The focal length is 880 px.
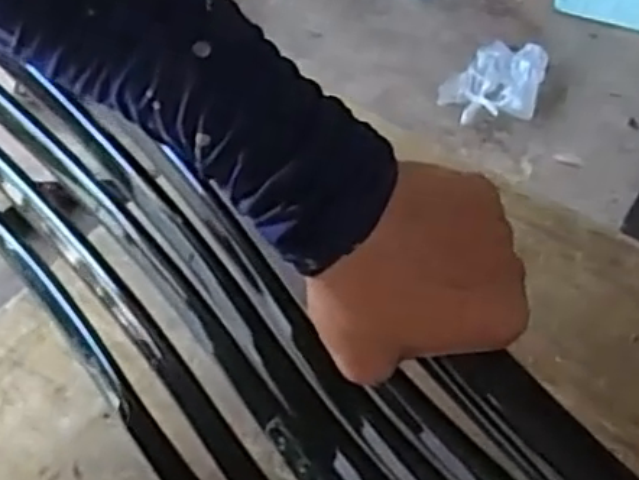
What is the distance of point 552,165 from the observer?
154.1cm

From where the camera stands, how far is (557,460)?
392 millimetres

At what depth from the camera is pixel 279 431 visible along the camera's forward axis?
56.3 cm

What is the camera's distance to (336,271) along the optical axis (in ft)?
1.148

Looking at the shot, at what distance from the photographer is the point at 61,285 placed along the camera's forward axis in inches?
26.53

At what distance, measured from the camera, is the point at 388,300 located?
36.2 centimetres

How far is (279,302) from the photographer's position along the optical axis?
511 millimetres

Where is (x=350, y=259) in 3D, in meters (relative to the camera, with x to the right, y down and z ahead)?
(0.013, 0.007, 0.349)

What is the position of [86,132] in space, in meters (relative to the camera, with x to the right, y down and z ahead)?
(-0.158, -0.074, 0.603)

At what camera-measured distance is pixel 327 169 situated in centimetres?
33.1

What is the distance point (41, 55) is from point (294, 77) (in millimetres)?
95

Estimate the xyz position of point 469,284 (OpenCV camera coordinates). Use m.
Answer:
(0.063, 0.018, 0.365)

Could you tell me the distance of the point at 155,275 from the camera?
61.2 centimetres

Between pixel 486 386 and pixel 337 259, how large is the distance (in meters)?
0.109

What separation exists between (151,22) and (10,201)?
0.413 metres
